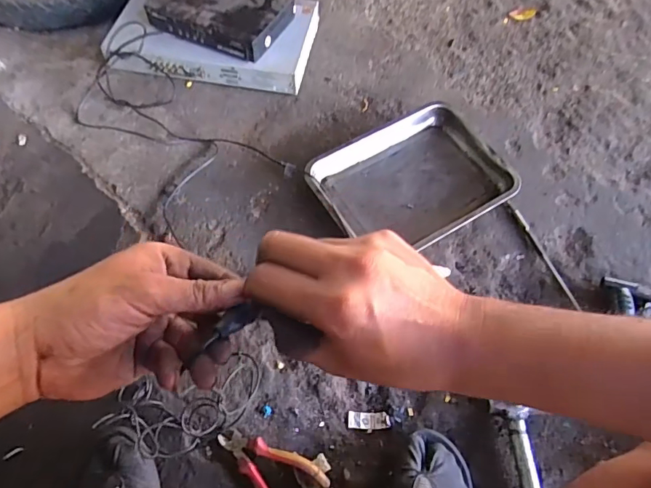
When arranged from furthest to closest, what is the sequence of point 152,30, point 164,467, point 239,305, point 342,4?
point 342,4, point 152,30, point 164,467, point 239,305

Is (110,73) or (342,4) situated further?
(342,4)

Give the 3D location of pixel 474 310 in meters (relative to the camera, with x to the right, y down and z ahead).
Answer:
(0.089, 0.040, 0.282)

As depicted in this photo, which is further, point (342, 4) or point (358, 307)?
point (342, 4)

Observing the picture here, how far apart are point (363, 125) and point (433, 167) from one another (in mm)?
177

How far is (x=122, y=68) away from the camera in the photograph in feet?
3.43

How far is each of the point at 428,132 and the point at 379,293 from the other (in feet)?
2.59

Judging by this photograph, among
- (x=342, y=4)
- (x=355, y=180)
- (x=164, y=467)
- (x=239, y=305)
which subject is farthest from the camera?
(x=342, y=4)

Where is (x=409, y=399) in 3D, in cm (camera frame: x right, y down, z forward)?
(13.3, 24.7, 75.2)

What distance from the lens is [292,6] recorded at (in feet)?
3.44

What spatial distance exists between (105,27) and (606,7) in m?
1.19

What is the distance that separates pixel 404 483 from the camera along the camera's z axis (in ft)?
2.10

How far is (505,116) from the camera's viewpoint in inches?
39.91

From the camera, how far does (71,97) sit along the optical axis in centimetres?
103.6

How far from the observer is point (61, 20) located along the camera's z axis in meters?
1.13

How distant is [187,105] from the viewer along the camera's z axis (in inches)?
40.45

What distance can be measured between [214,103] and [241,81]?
76 millimetres

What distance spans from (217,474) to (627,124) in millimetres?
1025

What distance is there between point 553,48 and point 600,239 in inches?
19.98

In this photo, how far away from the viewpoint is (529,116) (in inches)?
39.85

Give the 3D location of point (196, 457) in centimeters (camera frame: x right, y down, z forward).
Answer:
(-18.6, 30.9, 69.8)

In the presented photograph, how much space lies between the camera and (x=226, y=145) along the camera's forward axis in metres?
0.97

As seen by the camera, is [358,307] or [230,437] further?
[230,437]
